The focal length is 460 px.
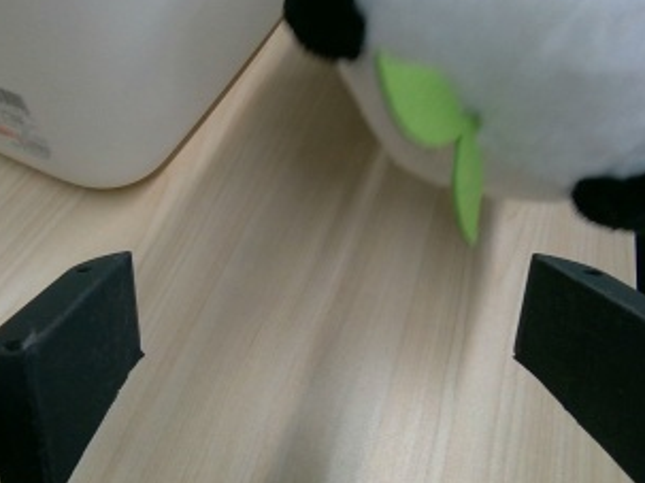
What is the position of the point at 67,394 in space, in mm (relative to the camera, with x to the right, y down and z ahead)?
(-38, 23, 66)

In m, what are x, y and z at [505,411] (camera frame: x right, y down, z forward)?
(0.074, 0.070, 0.194)

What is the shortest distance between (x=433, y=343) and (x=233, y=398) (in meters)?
0.09

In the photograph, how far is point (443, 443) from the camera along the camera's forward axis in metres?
0.18

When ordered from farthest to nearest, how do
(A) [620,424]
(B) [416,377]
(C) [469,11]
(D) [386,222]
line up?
1. (D) [386,222]
2. (B) [416,377]
3. (C) [469,11]
4. (A) [620,424]

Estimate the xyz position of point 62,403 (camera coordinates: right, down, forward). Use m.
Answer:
(-0.038, 0.024, 0.065)

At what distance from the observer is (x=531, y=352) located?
8.5 centimetres

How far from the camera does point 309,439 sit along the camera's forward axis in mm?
173

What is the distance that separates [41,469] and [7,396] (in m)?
0.01

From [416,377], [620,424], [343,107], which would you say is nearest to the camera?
[620,424]

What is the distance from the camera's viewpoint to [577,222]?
10.00 inches

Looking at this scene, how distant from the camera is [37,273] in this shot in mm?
184

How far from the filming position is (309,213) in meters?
0.23

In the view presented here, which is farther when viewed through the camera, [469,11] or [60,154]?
[60,154]

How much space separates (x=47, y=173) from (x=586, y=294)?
0.20m

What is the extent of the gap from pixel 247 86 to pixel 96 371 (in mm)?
218

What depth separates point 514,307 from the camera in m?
0.22

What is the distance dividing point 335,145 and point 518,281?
11.4 cm

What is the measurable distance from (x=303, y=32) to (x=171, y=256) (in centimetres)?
11.3

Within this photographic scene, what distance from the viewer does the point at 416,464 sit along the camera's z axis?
0.18 metres

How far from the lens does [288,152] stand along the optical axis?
243 mm

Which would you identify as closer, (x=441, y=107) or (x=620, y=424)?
(x=620, y=424)
